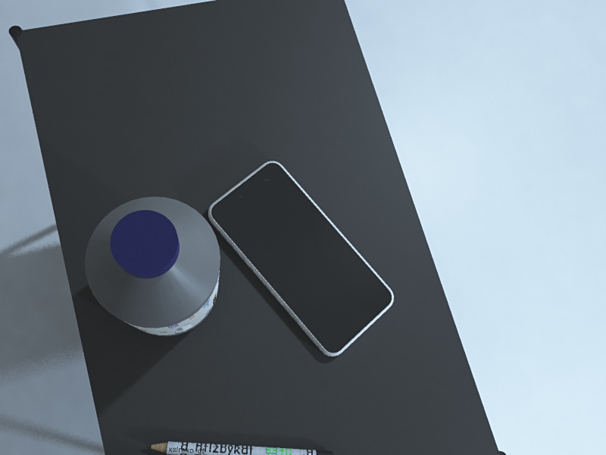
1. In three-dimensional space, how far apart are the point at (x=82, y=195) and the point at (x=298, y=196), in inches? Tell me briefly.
Roughly 6.1 inches.
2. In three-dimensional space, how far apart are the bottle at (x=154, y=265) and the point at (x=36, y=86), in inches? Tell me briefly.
Roughly 9.4 inches.
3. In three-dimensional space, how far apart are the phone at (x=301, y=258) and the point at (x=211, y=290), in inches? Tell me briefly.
Roughly 4.7 inches.
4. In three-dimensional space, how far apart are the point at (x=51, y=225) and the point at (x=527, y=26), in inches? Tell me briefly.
Roughly 35.5 inches.
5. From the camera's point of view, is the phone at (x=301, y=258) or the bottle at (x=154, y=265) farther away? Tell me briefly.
Farther: the phone
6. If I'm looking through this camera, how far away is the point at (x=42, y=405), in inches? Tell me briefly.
That's 29.8 inches.
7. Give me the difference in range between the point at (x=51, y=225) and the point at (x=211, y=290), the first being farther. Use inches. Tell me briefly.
Approximately 20.4 inches.
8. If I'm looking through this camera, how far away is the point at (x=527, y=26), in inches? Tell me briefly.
It's 40.9 inches away.
